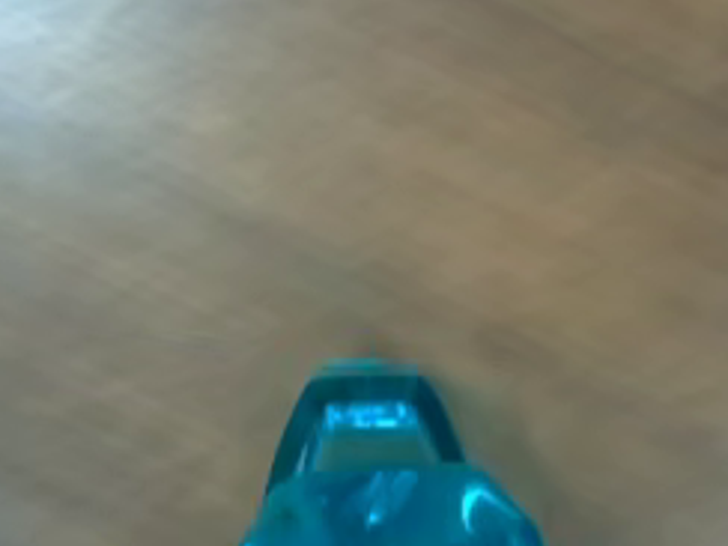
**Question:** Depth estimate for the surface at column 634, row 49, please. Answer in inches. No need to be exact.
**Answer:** 7in

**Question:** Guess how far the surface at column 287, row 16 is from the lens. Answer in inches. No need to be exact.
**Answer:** 8in

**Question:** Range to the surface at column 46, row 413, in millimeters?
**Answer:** 205mm

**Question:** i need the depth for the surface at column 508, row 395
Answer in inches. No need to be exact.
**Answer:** 8in

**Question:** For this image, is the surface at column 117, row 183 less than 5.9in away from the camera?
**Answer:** no

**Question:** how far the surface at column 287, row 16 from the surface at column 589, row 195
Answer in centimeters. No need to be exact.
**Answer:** 7cm

